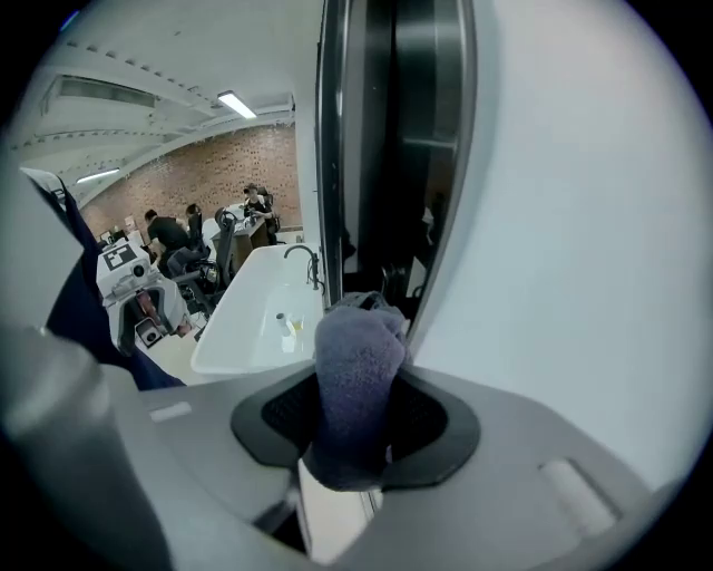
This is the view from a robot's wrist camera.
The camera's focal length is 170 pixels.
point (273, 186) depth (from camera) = 3.1 m
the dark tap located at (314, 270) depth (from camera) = 1.2 m
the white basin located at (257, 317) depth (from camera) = 1.4 m
